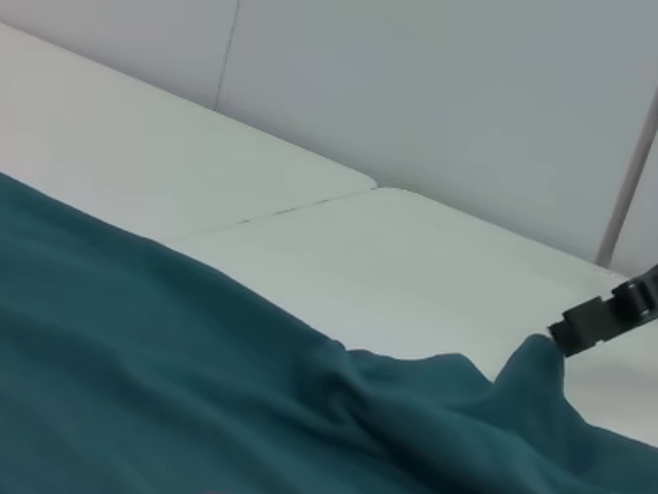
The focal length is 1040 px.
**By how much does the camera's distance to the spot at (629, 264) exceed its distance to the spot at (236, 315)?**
~30.4 centimeters

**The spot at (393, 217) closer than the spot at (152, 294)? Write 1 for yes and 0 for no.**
0

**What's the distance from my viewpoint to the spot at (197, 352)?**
~48.5 centimeters

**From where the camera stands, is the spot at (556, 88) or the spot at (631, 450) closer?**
The spot at (631, 450)

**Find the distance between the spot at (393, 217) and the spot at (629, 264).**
~19.3 centimeters

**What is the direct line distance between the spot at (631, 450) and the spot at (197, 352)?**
~21.0 centimeters

